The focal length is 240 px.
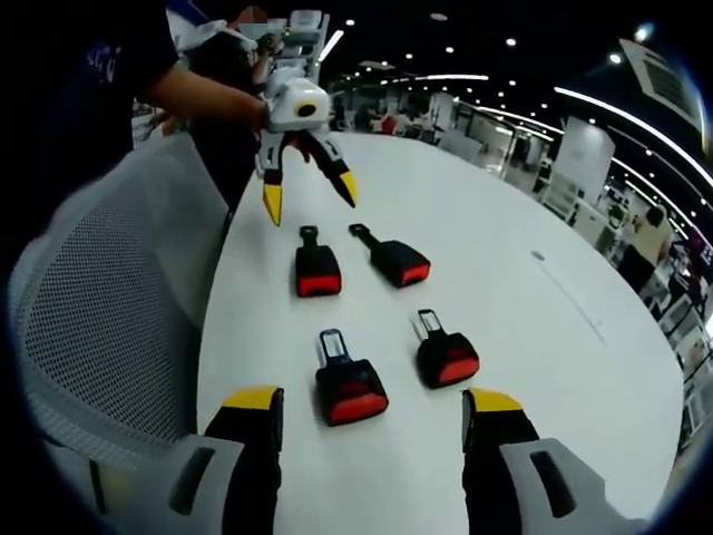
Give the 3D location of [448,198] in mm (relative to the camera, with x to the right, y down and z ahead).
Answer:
(232, -214, 597)

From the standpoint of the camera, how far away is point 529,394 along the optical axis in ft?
0.637

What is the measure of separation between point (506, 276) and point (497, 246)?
0.105m

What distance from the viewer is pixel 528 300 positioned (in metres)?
0.317

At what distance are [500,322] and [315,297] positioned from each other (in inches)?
9.44

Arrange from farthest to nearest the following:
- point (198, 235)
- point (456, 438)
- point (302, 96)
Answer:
point (198, 235) → point (302, 96) → point (456, 438)

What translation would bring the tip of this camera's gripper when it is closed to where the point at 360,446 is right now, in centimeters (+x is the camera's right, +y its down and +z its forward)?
(-0.7, 7.3, 2.8)

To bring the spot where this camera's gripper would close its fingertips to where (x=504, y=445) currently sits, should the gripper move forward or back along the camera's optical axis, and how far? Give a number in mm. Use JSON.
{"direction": "back", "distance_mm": 72}

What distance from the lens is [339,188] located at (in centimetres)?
29.2

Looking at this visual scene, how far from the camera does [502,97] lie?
12.546 feet

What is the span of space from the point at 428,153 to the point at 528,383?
4.269ft

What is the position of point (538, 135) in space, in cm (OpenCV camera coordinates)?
(409.2, -331.0, 365.3)

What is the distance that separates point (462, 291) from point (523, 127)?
6.271 m

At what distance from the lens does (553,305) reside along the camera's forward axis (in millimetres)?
314

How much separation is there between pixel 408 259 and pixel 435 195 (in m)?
0.388

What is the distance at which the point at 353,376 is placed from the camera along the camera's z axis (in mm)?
173

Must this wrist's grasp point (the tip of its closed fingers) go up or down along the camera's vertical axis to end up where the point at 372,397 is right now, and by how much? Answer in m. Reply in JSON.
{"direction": "down", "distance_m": 0.029}

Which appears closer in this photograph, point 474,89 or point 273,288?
point 273,288

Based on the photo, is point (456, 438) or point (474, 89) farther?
point (474, 89)

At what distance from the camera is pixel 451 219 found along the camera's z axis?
0.495 m

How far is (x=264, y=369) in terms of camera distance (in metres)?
0.192

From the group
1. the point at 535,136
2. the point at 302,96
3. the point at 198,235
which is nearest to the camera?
the point at 302,96

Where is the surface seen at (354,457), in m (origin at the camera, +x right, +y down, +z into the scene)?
(-0.007, 0.141, 0.146)

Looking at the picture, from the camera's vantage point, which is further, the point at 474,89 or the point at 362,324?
the point at 474,89

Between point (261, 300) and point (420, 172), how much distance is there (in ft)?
2.420

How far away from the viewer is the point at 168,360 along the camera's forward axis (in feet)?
0.526

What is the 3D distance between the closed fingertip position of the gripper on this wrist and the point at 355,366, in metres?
0.058
